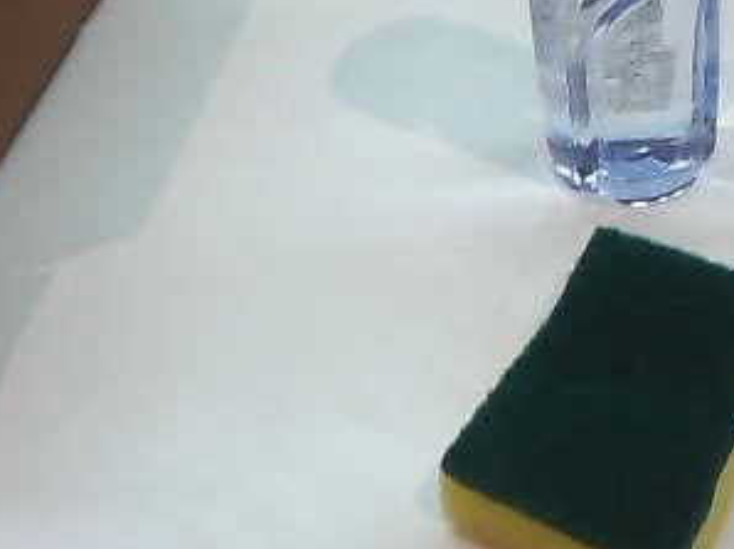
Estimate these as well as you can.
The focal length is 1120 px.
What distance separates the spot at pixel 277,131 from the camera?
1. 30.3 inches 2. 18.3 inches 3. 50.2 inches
2. 18.3 inches
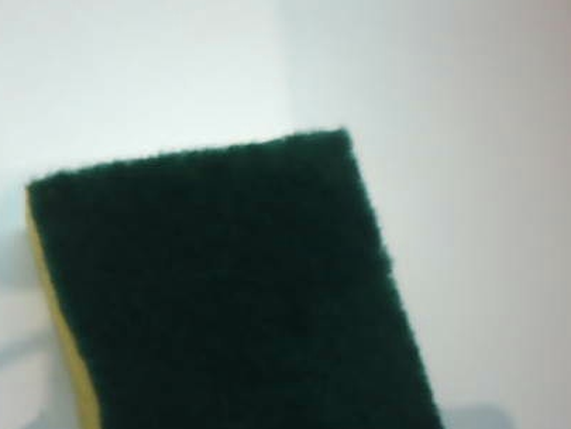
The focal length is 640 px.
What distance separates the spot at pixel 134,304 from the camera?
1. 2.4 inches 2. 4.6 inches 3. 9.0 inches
2. 4.6 inches
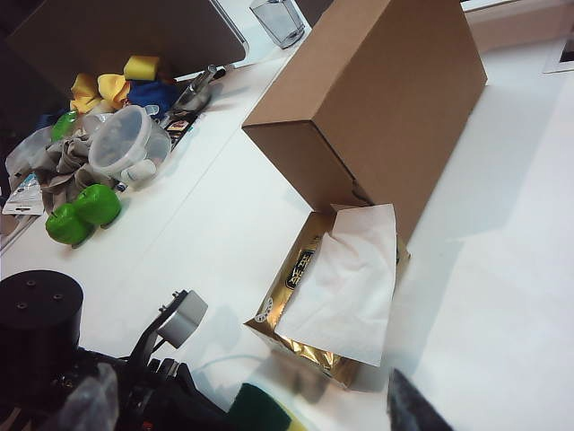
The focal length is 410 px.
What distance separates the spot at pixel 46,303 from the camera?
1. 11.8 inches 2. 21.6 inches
1. 11.8 inches
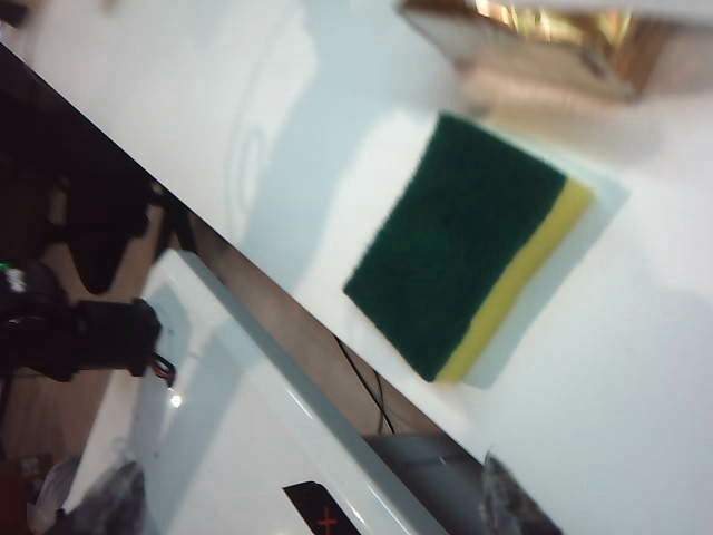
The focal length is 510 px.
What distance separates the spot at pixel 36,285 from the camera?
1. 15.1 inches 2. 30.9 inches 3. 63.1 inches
1. 15.1 inches
